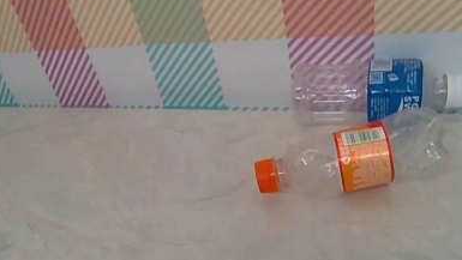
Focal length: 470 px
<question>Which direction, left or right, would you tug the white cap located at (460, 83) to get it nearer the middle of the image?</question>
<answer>left</answer>
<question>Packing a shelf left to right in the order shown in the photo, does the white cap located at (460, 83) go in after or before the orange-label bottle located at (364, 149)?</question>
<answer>after</answer>
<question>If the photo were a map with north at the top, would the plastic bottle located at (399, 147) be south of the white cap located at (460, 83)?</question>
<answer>yes</answer>
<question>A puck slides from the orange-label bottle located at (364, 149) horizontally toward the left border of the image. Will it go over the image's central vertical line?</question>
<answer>yes</answer>
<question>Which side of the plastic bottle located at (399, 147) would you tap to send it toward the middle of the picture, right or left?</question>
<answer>right</answer>
